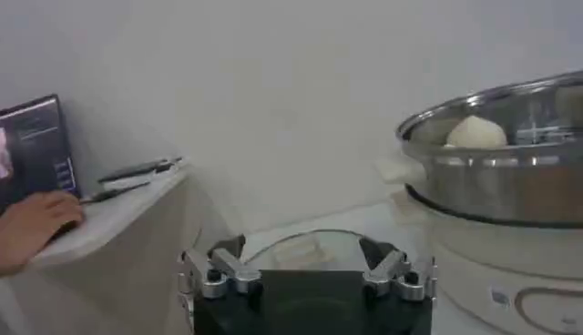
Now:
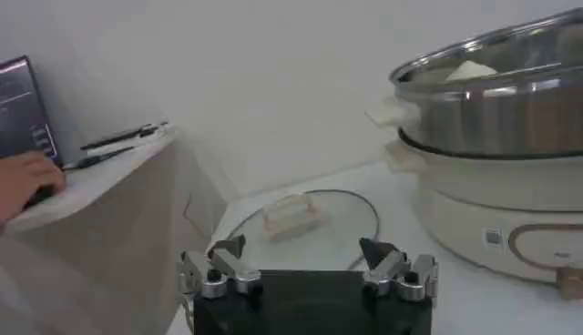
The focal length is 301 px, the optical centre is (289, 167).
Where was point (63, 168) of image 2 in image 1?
[81, 201]
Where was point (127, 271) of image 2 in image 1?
[133, 302]
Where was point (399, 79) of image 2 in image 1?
[404, 135]
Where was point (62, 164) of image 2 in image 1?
[80, 196]
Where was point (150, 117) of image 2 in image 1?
[166, 153]
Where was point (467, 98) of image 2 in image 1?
[470, 164]
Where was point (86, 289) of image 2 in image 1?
[89, 319]
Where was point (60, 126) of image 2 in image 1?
[80, 158]
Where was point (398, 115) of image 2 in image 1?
[404, 171]
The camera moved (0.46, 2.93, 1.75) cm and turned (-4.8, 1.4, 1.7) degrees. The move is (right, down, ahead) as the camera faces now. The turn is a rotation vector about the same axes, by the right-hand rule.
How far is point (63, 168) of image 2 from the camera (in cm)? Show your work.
In image 1: (81, 201)
Lens distortion: small
Without the rotation = (81, 201) rotated by (4.8, -1.4, -1.7) degrees = (72, 182)
Disparity in y = 182 - 168 = 14 px
Pixels from centre = 182 - 167 = 15 px
Depth = (focal length · move down - pixels from centre · move ahead) / disparity = (301 · 2.93 - 15 · 1.75) / 14 = (881.93 - 26.25) / 14 = 855.68 / 14 = 61.1 cm
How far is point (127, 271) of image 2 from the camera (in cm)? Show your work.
In image 1: (133, 302)
Lens distortion: small
Without the rotation = (133, 302) rotated by (4.8, -1.4, -1.7) degrees = (133, 279)
Disparity in y = 279 - 271 = 8 px, too small to triangulate
Estimated depth ≈ 86.2 cm
